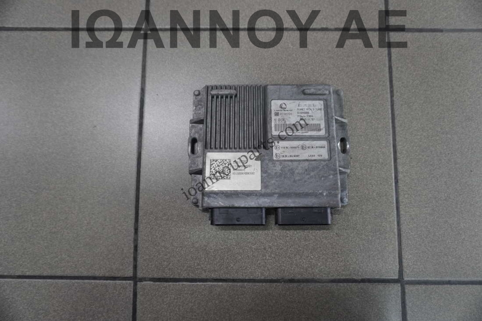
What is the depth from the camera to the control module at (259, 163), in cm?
39.6
